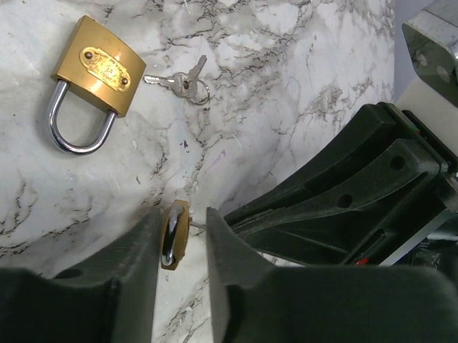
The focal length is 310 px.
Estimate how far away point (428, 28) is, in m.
0.141
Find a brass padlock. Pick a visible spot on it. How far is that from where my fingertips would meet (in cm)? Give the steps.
Where the fingertips would meet: at (183, 214), depth ≈ 14.9 cm
Brass padlock: at (99, 71), depth ≈ 13.8 cm
Ahead = object depth - fingertip depth = 13.8 - 14.9 = -1.1 cm
Right of the fingertips ≈ -3.7 cm
Down from the fingertips ≈ -6.5 cm
Straight-line distance = √(ahead² + right² + down²) = √((-1.1)² + (-3.7)² + (-6.5)²) = 7.6 cm
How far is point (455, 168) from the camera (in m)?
0.152
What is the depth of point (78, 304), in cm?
4.7
